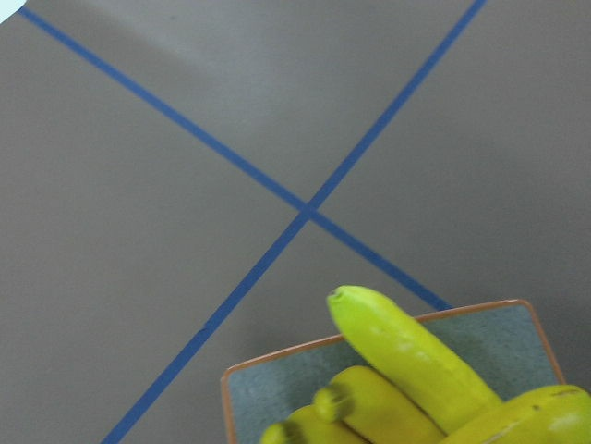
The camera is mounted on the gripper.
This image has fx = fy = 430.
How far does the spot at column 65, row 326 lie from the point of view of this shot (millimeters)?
347 millimeters.
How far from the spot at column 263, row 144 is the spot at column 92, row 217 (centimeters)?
16.5 centimeters.
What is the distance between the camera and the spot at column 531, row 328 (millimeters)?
273 millimeters.
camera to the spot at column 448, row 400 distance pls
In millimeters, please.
241 millimeters.
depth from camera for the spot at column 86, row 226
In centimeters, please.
37.6 centimeters.
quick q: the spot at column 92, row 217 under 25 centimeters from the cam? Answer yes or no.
No.
